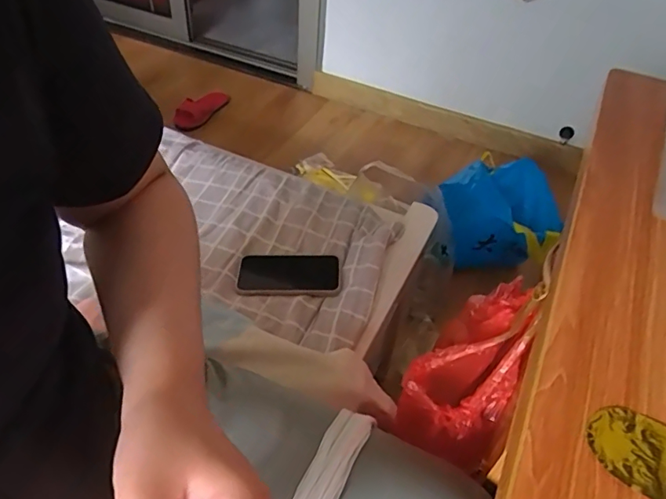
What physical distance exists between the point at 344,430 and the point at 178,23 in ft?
6.936

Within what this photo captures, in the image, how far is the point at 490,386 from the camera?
17.97 inches

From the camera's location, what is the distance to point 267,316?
0.669 metres

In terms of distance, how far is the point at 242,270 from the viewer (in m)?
0.731

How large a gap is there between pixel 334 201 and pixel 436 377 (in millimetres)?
411

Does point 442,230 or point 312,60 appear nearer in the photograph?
point 442,230

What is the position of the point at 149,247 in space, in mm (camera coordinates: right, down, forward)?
(-136, -1, 371)

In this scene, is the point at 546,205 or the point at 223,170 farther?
the point at 546,205

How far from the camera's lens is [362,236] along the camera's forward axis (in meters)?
0.765

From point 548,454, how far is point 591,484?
1.8 centimetres

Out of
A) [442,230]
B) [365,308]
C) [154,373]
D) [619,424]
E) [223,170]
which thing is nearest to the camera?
[619,424]

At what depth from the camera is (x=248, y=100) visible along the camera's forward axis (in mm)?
2026

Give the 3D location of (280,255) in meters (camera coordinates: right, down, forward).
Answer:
(-0.078, 0.009, 0.748)

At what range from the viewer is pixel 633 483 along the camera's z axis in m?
0.202

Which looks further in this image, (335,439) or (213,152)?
(213,152)

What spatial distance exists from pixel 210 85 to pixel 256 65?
0.201 meters

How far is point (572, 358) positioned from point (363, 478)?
20.4 centimetres

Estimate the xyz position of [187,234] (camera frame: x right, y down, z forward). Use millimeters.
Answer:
(-115, -12, 398)

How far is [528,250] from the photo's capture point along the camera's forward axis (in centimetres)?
118.5

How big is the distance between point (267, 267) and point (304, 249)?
0.199 ft

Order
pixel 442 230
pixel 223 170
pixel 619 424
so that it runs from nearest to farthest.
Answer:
pixel 619 424 → pixel 223 170 → pixel 442 230

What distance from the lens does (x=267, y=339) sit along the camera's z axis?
1.845 feet

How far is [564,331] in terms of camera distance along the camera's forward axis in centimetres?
26.0
